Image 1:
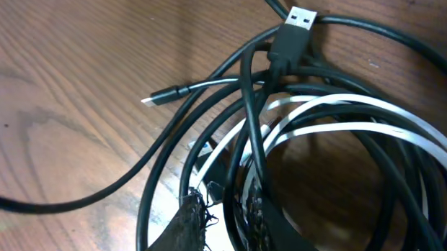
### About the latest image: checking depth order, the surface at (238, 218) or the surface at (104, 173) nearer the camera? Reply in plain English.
It's the surface at (238, 218).

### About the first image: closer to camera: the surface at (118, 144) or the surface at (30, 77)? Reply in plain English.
The surface at (118, 144) is closer.

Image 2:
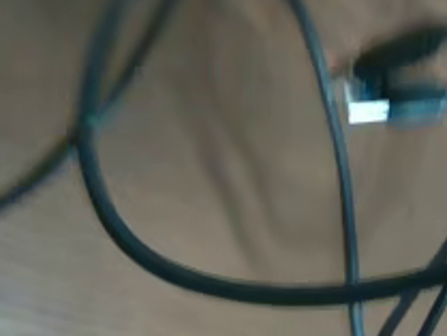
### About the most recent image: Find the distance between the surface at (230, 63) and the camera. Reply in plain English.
Maybe 11.1 inches.

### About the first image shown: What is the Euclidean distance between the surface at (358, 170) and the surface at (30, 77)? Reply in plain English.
They're about 10.6 inches apart.

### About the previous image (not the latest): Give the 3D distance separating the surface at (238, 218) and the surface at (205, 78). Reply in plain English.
Close to 3.4 inches.

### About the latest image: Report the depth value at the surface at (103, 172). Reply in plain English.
Depth: 10.0 inches.

